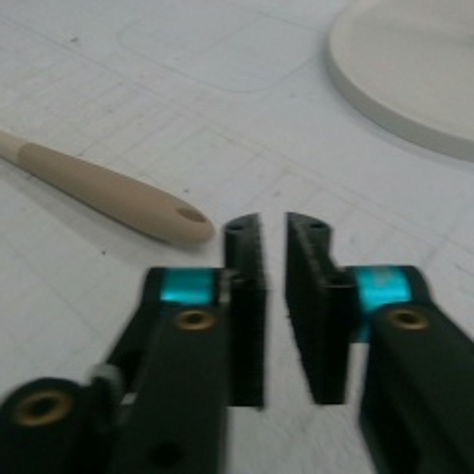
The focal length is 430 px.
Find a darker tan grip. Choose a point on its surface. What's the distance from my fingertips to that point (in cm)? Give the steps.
Where the fingertips would meet: at (262, 268), depth ≈ 11.2 cm
Darker tan grip: at (133, 201), depth ≈ 18.9 cm
Forward = object depth - fingertip depth = 18.9 - 11.2 = 7.7 cm
Right of the fingertips ≈ -5.0 cm
Down from the fingertips ≈ -2.4 cm
Total distance = √(forward² + right² + down²) = √(7.7² + (-5.0)² + (-2.4)²) = 9.5 cm
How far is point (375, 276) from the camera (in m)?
0.08
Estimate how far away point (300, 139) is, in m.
0.23
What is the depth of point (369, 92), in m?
0.24
